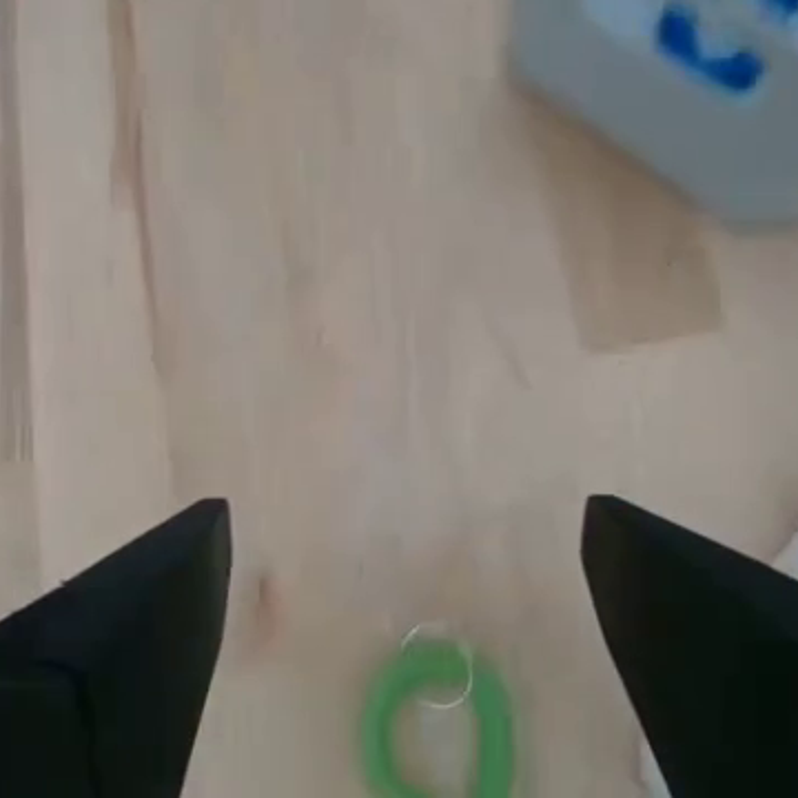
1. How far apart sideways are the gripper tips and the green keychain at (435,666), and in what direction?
Right: 0.020 metres
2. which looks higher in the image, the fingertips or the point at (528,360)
The point at (528,360)
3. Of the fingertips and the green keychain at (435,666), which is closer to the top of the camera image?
The fingertips
